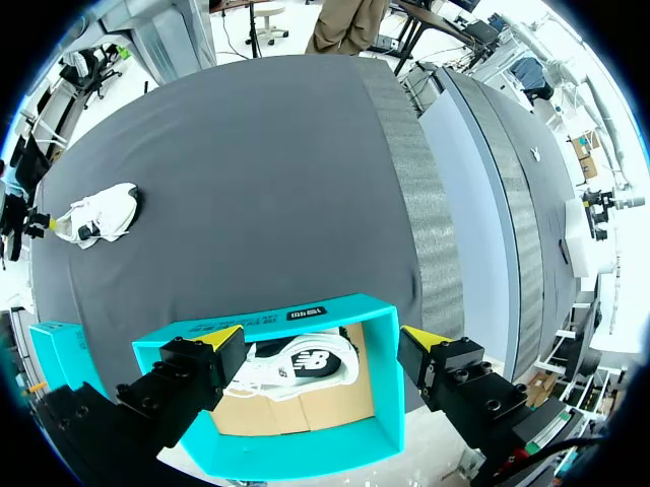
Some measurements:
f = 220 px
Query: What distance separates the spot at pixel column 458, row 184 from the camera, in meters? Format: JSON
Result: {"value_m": 0.698}
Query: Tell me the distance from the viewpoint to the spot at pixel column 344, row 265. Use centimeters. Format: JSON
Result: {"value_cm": 38.3}
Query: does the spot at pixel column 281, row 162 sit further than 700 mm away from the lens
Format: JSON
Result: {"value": false}
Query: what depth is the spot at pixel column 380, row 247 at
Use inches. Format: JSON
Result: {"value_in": 15.6}
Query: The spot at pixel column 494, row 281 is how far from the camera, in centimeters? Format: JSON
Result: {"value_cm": 59.2}
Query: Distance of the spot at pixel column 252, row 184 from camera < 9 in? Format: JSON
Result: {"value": false}
